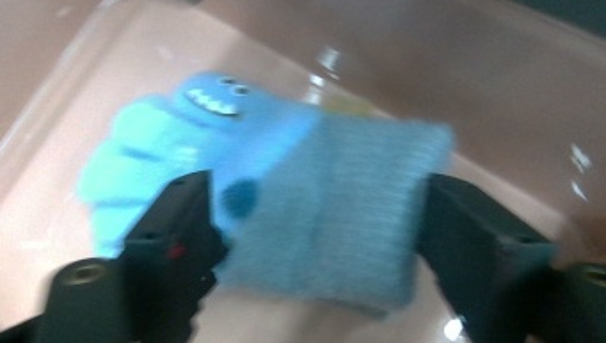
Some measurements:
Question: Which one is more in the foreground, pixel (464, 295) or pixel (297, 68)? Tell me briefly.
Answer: The nearer one is pixel (464, 295).

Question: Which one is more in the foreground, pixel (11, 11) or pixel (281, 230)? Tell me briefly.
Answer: The nearer one is pixel (281, 230).

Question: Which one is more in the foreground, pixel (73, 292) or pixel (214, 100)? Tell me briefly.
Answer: The nearer one is pixel (73, 292).

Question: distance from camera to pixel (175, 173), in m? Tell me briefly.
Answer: That's 0.130 m.

